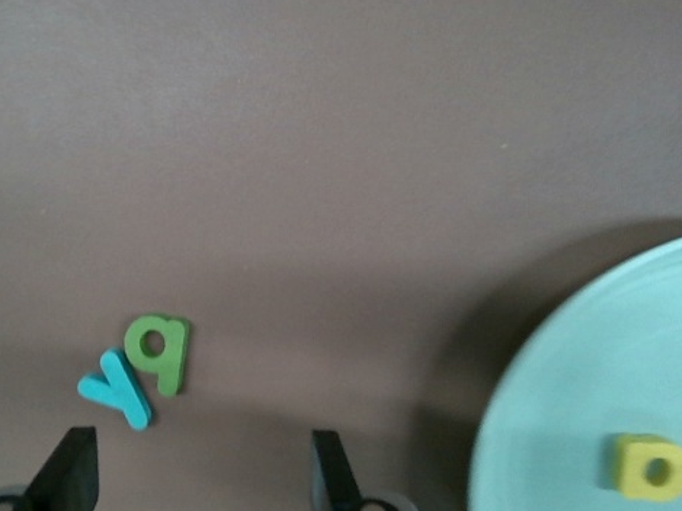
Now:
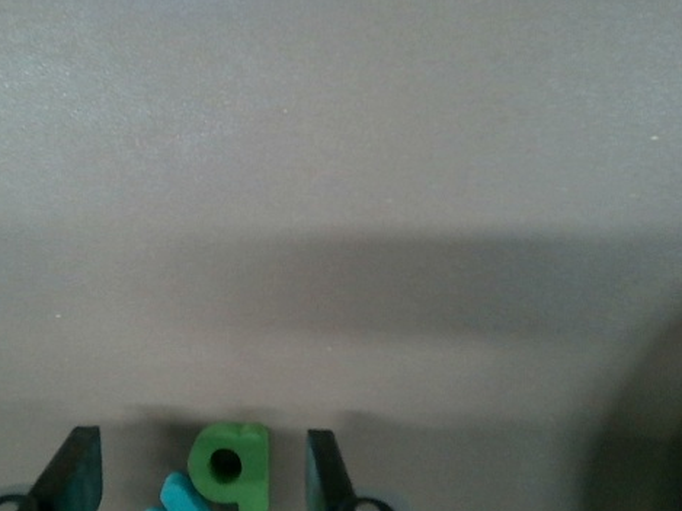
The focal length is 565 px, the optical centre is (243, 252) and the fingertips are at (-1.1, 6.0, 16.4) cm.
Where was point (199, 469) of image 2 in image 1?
[133, 343]
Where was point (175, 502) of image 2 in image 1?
[110, 368]
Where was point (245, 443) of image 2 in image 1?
[171, 328]
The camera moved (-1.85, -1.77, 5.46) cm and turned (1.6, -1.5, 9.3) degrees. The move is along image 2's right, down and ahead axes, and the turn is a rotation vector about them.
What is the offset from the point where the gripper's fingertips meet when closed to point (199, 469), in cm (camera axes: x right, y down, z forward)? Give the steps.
In image 1: (133, 343)
Lens distortion: small
With the camera's turn undone = (133, 343) rotated by (-1.6, 1.5, -9.3) degrees = (165, 374)
Disparity in y = 374 − 469 = -95 px
Pixels from centre = 374 − 252 = 122 px
Depth = (focal length × move down − pixels from centre × move ahead) ÷ disparity = (565 × (-1.77) − 122 × 5.46) ÷ (-95) = (-1000.05 − 666.12) ÷ (-95) = -1666.17 ÷ (-95) = 17.5 cm
Right of the camera = (x − centre x) × depth ÷ focal length = (199 − 243) × 17.5 ÷ 565 = -1.4 cm
Down from the camera = (y − centre y) × depth ÷ focal length = (469 − 252) × 17.5 ÷ 565 = 6.7 cm
Offset = (right, down, depth) − fingertips = (-1.4, 6.7, 17.5) − (-1.1, 6.0, 16.4) = (-0.3, 0.7, 1.1) cm
Would closing now pinch that exact spot? maybe
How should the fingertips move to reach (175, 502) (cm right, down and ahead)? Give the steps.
In image 1: (110, 368)
Lens distortion: small
With the camera's turn undone = (110, 368) rotated by (-1.6, 1.5, -9.3) degrees = (146, 403)
Disparity in y = 403 − 502 = -99 px
Pixels from centre = 403 − 252 = 151 px
Depth = (focal length × move down − pixels from centre × move ahead) ÷ disparity = (565 × (-1.77) − 151 × 5.46) ÷ (-99) = (-1000.05 − 824.46) ÷ (-99) = -1824.51 ÷ (-99) = 18.4 cm
Right of the camera = (x − centre x) × depth ÷ focal length = (175 − 243) × 18.4 ÷ 565 = -2.2 cm
Down from the camera = (y − centre y) × depth ÷ focal length = (502 − 252) × 18.4 ÷ 565 = 8.1 cm
Offset = (right, down, depth) − fingertips = (-2.2, 8.1, 18.4) − (-1.1, 6.0, 16.4) = (-1.1, 2.1, 2.0) cm
Would closing now pinch that exact spot? no
